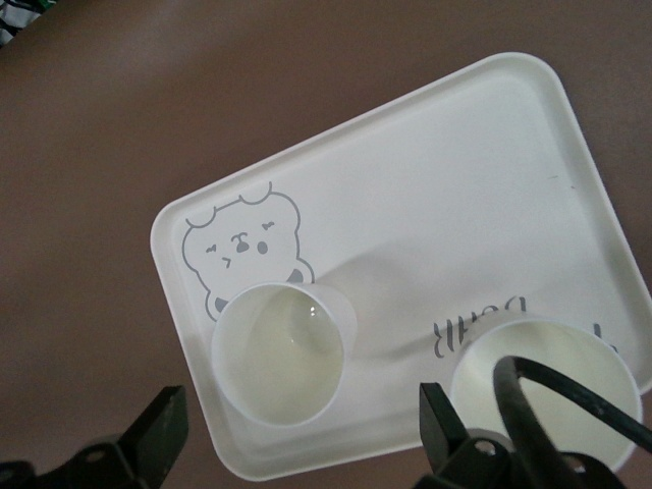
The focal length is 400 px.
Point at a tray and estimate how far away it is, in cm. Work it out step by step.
Position in the image: (438, 225)
Edge pixels: (187, 359), (617, 221)
Apparent span = sqrt((617 - 187)^2 + (359 - 221)^2) = 452 px
True span: about 31.1 cm
Distance from the camera = focal length * true span / apparent span = 400 * 31.1 / 452 = 27.5 cm
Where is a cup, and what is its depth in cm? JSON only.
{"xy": [277, 351], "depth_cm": 28.1}
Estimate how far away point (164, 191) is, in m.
0.32
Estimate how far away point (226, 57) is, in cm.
30.4
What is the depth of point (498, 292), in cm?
25.5
